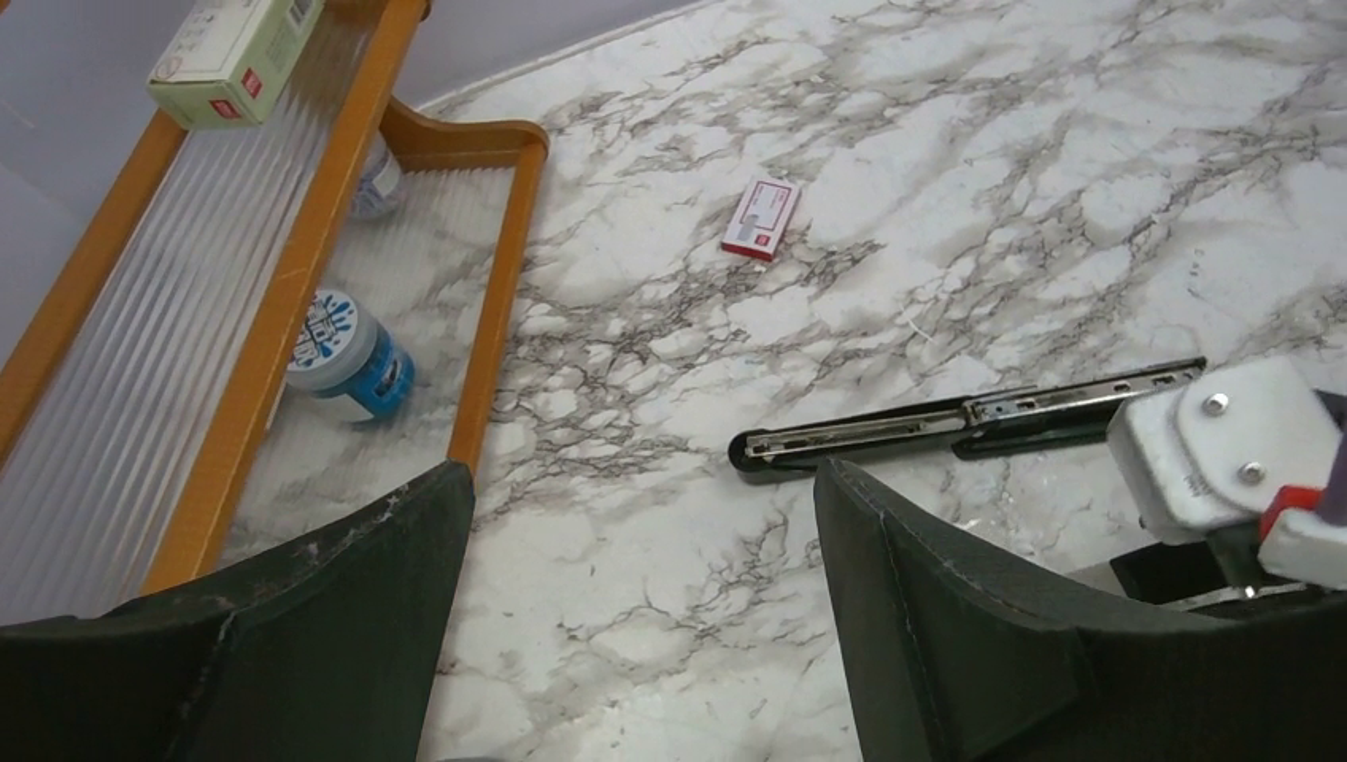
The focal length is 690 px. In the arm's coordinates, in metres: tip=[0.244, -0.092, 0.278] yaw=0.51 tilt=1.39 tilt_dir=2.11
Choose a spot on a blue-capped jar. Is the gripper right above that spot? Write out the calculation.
Blue-capped jar: at (353, 372)
Spot straight below the gripper: (726, 659)
Error right in the picture ~ -0.217 m
Error up in the picture ~ 0.157 m
Picture right, in the arm's axes = (cos(yaw), sin(yaw)) = (cos(0.51), sin(0.51)) = (0.873, 0.488)
Picture up, in the arm's axes = (-sin(yaw), cos(yaw)) = (-0.488, 0.873)
Move = error right * picture right + error up * picture up = -0.217 * (0.873, 0.488) + 0.157 * (-0.488, 0.873) = (-0.266, 0.031) m
Goal = tip + move = (0.244, -0.092) + (-0.266, 0.031) = (-0.022, -0.061) m
Distance to move = sqrt((-0.266)**2 + 0.031**2) = 0.268 m
Lined up (within 0.02 m)? 0.268 >= 0.02, so no
